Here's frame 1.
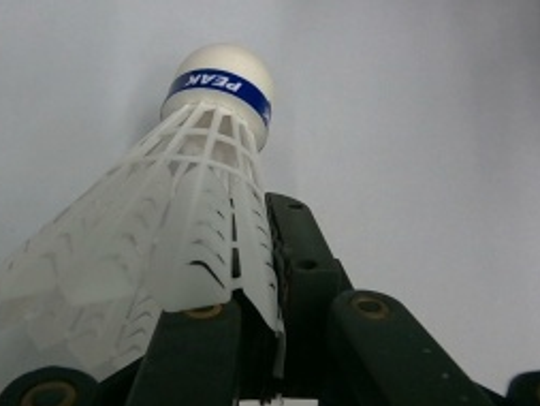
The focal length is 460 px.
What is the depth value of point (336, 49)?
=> 159 mm
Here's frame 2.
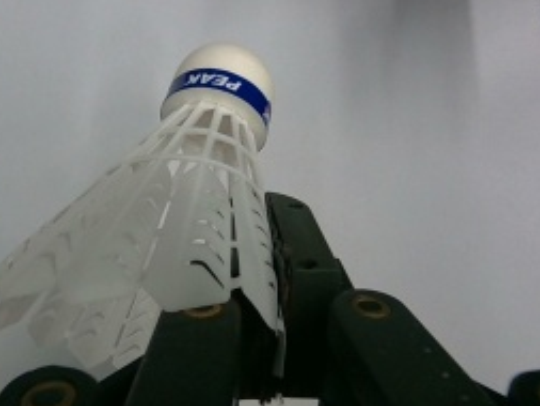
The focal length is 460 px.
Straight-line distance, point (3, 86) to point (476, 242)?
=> 227 mm
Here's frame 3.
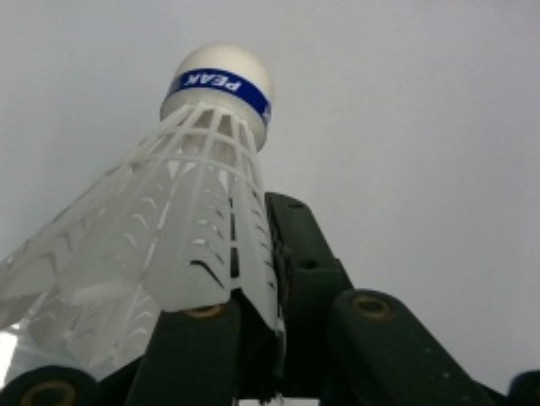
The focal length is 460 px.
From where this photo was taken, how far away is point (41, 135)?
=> 249 mm
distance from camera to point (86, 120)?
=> 255 mm
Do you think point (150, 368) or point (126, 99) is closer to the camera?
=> point (150, 368)
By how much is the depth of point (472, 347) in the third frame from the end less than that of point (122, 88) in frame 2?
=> 60 mm
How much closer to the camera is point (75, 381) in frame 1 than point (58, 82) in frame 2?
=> 144 mm
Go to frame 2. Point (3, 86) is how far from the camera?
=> 196 mm
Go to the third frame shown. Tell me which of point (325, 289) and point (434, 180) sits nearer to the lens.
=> point (325, 289)
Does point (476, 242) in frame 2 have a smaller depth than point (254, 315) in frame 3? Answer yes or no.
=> no
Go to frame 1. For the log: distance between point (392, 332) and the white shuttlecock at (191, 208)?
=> 40 mm
